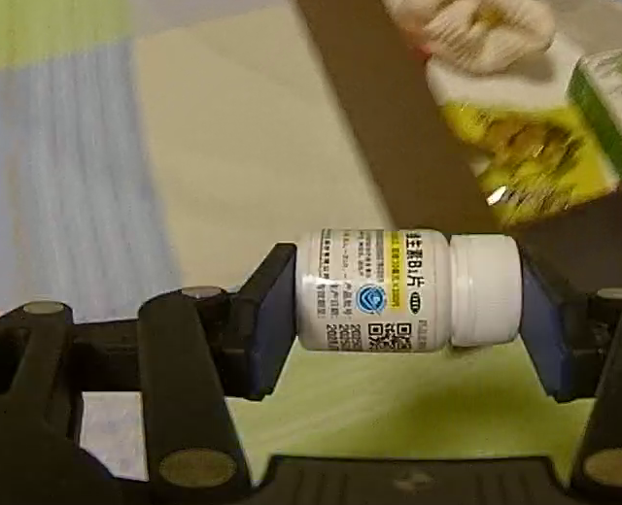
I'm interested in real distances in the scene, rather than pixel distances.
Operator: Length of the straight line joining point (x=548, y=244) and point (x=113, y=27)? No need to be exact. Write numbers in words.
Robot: Thirty centimetres
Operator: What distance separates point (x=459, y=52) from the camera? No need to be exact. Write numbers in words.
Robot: Thirty-eight centimetres
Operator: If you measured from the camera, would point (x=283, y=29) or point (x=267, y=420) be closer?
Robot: Point (x=267, y=420)
